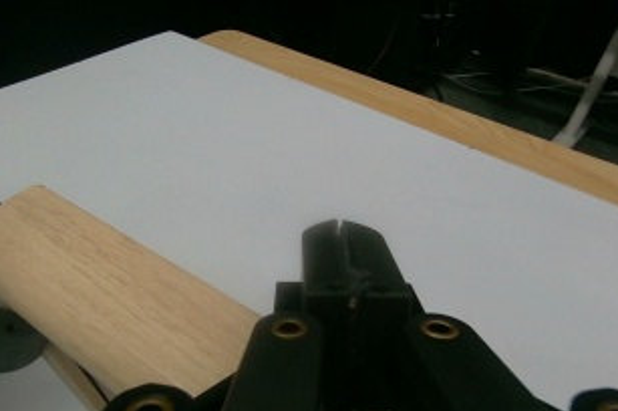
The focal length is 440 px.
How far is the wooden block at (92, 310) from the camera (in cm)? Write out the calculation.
Real size ≈ 3.4 cm
Opposite edges: (67, 354), (134, 241)
Size in pixels = sqrt((134 - 67)^2 + (354 - 241)^2) = 131 px
Depth = focal length * real size / size in pixels = 440 * 3.4 / 131 = 11.4 cm
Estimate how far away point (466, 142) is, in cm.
41.8
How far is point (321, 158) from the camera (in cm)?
35.7
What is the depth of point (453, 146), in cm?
37.5
